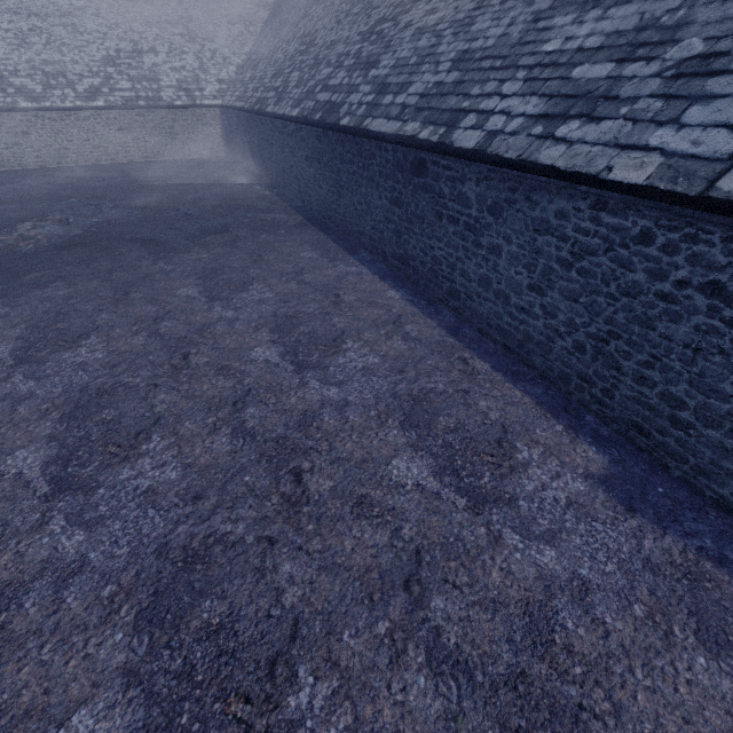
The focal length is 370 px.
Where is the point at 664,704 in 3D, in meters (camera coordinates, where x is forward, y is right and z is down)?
(2.70, 2.19, 2.49)

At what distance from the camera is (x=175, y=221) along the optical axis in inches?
498

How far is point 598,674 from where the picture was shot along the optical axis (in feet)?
9.32

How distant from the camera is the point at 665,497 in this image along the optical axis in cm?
406

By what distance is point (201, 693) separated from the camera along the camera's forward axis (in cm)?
276

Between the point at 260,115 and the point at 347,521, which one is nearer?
the point at 347,521

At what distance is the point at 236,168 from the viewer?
20984mm

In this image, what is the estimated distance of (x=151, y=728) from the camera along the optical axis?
2.61m

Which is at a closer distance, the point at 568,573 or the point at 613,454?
the point at 568,573

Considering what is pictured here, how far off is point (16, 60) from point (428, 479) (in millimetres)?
31725

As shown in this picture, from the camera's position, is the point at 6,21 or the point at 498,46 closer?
the point at 498,46

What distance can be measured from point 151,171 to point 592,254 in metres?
23.8

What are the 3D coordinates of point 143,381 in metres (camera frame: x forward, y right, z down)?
(5.70, -3.47, 0.24)

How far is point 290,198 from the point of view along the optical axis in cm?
1522

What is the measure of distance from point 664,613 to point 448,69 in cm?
871

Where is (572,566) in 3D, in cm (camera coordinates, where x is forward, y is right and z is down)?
(348, 195, 190)

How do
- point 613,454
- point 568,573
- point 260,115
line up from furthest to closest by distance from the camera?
point 260,115 > point 613,454 > point 568,573

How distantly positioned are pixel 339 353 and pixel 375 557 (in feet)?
11.4

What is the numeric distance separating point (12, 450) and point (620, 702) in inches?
267

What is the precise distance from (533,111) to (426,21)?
570 cm

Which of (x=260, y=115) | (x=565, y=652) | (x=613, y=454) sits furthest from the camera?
(x=260, y=115)

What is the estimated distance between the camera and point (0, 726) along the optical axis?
2617 millimetres

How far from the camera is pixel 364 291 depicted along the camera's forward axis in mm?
8219
